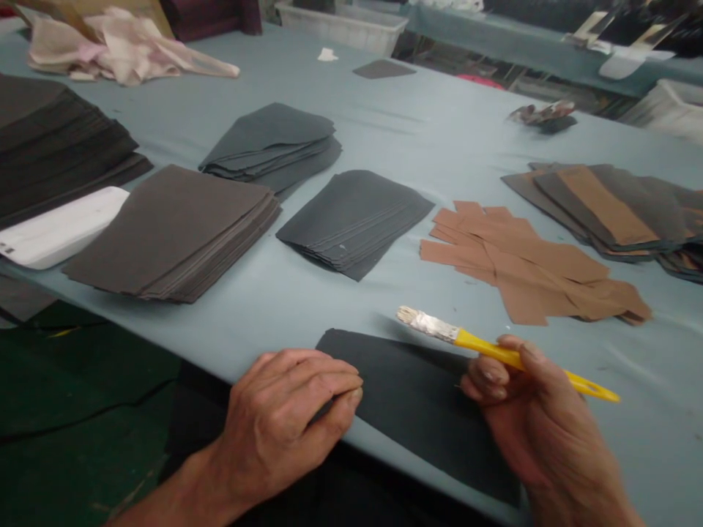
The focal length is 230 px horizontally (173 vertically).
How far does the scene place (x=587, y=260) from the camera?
0.383m

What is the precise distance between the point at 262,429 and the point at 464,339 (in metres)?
0.186

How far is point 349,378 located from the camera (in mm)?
197

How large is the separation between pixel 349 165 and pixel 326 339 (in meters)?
0.398

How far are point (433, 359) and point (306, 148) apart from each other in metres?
0.424

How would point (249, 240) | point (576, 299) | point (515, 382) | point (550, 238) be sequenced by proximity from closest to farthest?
point (515, 382) < point (249, 240) < point (576, 299) < point (550, 238)

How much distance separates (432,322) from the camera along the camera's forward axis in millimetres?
233

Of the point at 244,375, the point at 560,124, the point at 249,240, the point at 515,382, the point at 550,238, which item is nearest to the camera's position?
the point at 244,375

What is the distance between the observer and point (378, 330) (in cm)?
26.0

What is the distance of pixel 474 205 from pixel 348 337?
36.9 centimetres

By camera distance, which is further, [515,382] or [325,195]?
[325,195]

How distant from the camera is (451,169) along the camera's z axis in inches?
19.61

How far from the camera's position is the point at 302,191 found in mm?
368

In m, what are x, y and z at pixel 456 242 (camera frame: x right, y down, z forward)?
(0.157, -0.043, 0.367)

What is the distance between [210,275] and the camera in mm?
242

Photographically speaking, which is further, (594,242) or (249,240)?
(594,242)

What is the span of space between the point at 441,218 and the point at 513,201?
174 mm

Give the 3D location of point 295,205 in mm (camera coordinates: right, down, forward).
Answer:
(-86, -117, 350)

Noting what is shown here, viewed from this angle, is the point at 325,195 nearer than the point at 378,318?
No

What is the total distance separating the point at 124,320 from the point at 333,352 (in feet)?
0.723

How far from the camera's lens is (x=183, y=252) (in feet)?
0.710

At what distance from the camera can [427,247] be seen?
349mm

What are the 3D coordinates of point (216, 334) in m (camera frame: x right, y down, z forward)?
(-0.139, 0.097, 0.225)
